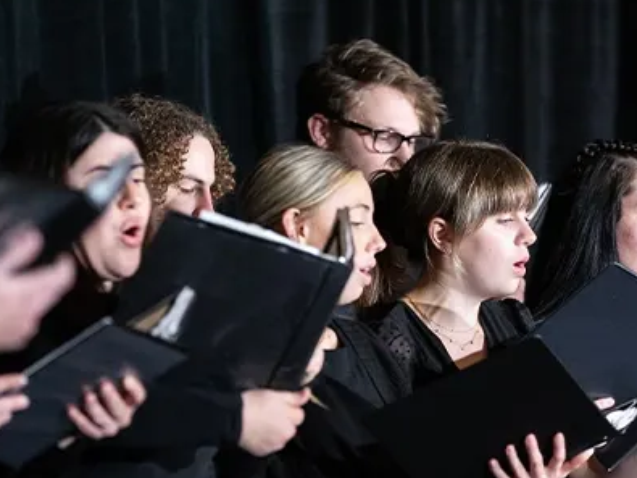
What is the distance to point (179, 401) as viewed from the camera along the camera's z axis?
4828mm

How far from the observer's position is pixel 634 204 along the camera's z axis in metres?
6.91

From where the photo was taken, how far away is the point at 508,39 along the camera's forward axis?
29.9 ft

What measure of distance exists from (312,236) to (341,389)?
296 millimetres

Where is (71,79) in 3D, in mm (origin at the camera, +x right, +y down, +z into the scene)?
(-472, -304, 7364)

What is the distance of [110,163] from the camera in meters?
5.24

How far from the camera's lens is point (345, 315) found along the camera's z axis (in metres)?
6.24

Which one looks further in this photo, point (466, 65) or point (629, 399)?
point (466, 65)

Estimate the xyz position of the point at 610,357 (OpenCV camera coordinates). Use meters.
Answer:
(0.43, 0.18, 5.71)

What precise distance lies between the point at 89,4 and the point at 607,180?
110 centimetres

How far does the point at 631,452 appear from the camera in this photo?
618 cm

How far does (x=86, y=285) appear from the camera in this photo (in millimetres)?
5251

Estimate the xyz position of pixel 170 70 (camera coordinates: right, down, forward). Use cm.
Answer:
(-30, -34, 767)

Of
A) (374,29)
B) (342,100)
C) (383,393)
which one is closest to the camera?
(383,393)

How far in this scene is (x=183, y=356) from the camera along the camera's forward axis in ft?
15.2

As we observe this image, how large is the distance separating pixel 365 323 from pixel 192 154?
39 centimetres

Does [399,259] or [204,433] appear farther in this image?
[399,259]

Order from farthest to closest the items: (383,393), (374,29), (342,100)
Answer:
(374,29)
(342,100)
(383,393)

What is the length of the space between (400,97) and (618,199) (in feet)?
1.80

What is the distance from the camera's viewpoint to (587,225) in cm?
699

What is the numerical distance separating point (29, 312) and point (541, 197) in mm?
3027

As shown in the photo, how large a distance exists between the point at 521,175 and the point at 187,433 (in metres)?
1.60

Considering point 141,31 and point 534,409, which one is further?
point 141,31
